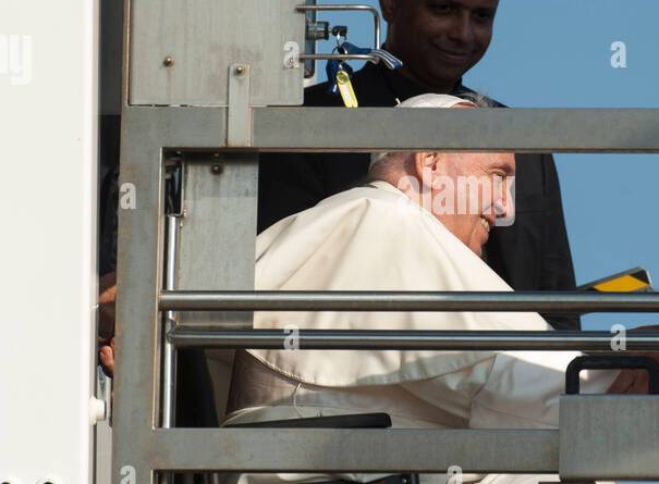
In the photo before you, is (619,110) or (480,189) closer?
(619,110)

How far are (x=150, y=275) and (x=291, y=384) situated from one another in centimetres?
189

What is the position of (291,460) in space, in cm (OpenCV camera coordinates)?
(-4, 26, 434)

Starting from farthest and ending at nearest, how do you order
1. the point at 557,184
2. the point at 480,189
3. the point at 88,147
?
the point at 557,184, the point at 480,189, the point at 88,147

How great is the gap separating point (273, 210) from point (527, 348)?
3732 millimetres

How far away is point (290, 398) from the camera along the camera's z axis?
627 centimetres

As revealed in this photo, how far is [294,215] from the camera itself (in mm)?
6823

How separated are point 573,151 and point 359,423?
111 centimetres

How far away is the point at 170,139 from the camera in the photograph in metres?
4.41

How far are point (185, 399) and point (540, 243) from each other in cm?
325

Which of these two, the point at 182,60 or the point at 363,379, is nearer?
the point at 182,60

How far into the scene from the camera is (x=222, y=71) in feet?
14.6

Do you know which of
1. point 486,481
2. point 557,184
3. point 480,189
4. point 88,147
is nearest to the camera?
point 88,147

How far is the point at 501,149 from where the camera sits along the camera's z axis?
14.4 feet

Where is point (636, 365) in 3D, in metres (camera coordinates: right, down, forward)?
(0.37, 0.15, 4.46)

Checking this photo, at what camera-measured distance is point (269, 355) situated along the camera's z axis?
20.5ft

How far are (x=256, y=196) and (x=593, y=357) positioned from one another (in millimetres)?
467

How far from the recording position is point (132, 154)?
441 cm

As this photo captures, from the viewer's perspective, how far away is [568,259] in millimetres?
8892

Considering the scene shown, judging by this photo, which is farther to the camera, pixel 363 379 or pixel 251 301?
pixel 363 379

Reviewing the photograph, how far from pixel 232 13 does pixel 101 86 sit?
0.20 metres

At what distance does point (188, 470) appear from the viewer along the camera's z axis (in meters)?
4.30

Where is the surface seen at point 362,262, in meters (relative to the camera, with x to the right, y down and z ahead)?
(0.06, 0.04, 6.49)
